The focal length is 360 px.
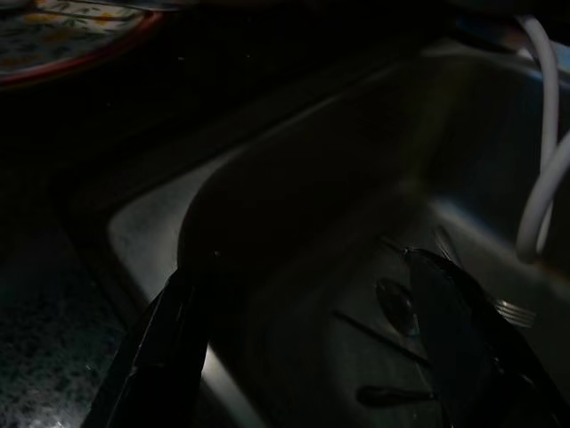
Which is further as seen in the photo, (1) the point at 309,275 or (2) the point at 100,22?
(1) the point at 309,275

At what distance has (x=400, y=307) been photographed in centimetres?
35.9

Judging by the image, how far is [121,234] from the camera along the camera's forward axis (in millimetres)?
179

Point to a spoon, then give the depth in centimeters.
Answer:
[399, 308], 35.8 centimeters

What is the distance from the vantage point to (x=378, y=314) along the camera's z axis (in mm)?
354

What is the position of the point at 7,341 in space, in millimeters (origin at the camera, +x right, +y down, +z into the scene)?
(-98, 49, 127)

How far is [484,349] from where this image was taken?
7.0 cm

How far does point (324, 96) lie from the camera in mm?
265

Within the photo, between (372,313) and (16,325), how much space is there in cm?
29.6

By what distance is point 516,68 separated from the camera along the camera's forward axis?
324mm

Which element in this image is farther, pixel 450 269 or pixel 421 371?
pixel 421 371

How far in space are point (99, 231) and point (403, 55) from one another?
27.0 cm

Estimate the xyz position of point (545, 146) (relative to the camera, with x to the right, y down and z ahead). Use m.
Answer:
(0.224, -0.049, 0.311)

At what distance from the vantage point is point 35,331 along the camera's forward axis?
0.426ft

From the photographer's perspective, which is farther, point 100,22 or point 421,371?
point 421,371

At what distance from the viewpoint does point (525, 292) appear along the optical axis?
0.37 metres

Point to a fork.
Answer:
(508, 310)

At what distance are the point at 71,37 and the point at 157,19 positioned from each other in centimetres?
5.5

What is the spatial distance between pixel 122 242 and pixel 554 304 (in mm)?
406
